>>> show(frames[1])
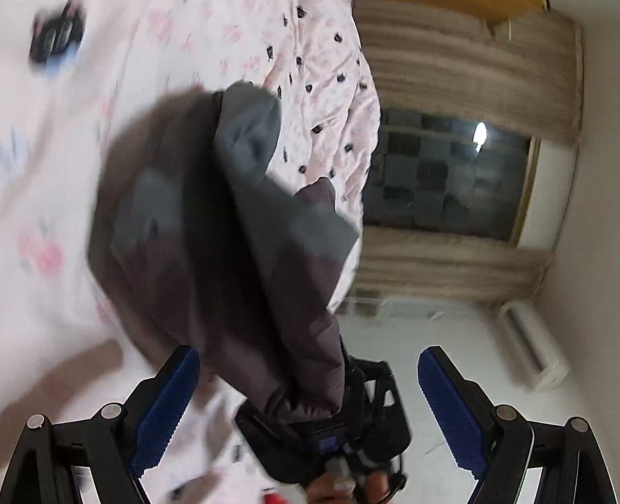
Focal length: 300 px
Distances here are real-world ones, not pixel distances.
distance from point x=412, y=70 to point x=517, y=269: 1.8 metres
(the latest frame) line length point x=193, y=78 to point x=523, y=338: 2.5 metres
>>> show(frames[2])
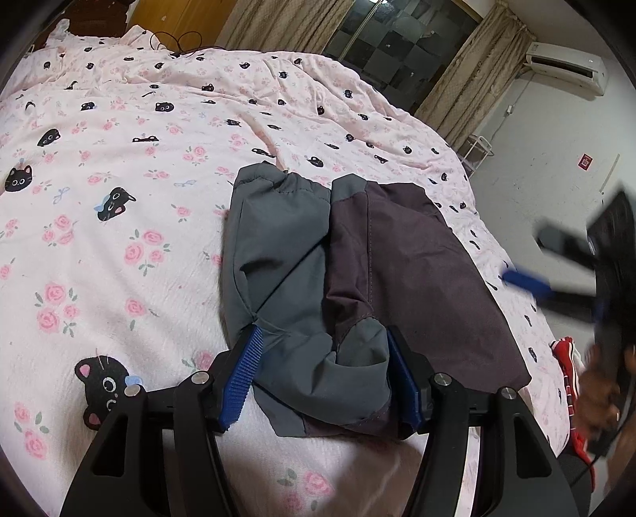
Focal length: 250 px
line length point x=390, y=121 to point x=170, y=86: 0.7 metres
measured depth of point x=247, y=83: 0.5 metres
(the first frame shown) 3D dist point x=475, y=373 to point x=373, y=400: 2.1 metres
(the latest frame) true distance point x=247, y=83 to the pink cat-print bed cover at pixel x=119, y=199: 0.6 metres
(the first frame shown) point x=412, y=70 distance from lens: 1.6 metres
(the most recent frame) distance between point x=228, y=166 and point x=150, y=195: 0.1 metres
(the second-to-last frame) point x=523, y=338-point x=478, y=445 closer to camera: point x=478, y=445
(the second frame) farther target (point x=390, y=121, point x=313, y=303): point x=390, y=121
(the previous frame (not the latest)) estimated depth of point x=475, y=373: 1.8 metres
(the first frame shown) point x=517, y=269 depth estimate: 2.1 metres
